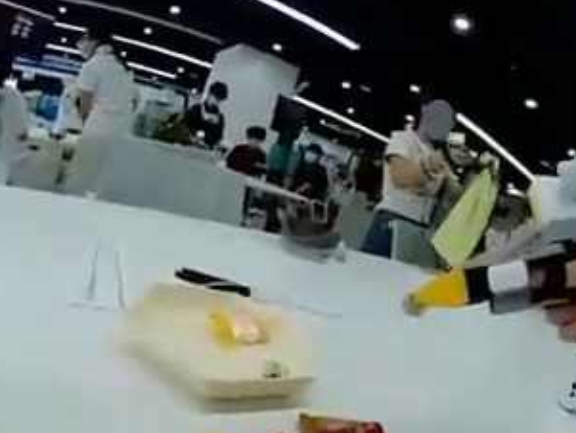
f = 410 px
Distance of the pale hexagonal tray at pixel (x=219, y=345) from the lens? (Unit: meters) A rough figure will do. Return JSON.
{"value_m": 0.4}
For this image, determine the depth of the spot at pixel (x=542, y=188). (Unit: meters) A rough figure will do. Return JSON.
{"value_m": 0.3}
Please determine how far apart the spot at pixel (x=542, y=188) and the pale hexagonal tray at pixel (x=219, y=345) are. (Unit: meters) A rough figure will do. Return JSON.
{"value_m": 0.4}
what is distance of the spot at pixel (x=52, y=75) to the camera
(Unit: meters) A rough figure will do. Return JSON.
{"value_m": 5.1}
